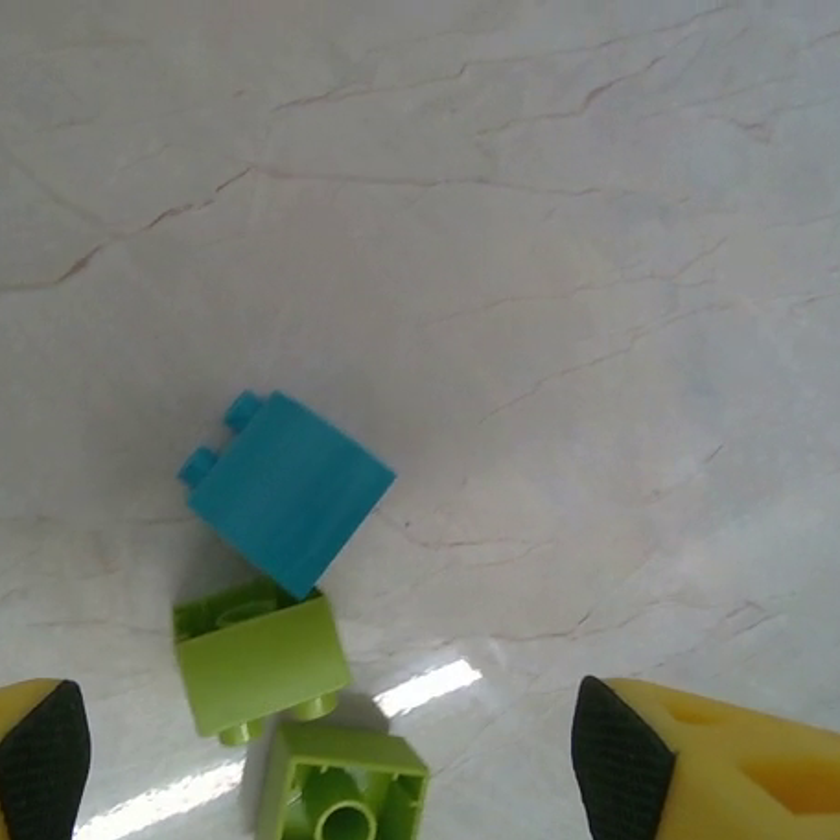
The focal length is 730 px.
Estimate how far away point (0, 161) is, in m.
0.157
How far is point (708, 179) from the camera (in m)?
0.196
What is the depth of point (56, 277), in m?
0.160
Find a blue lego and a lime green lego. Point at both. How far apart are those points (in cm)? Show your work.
Blue lego: pixel (291, 487), depth: about 14.4 cm
Lime green lego: pixel (258, 653), depth: about 13.9 cm
Difference across the image: about 3.2 cm
Depth difference = 14.4 - 13.9 = 0.5 cm
Distance = sqrt(difference across the image^2 + depth difference^2) = sqrt(3.2^2 + 0.5^2) = 3.2 cm
